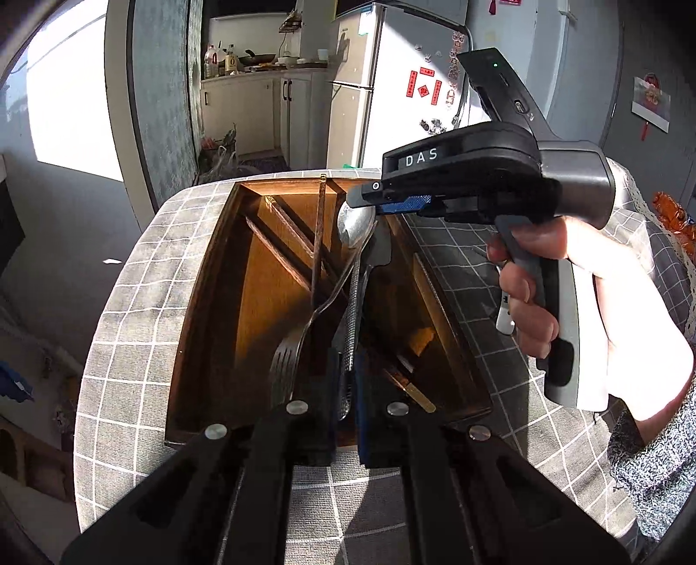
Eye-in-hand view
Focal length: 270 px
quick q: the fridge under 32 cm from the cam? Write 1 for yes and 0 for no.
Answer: 0
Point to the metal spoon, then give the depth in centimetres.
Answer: (355, 222), 20.7 cm
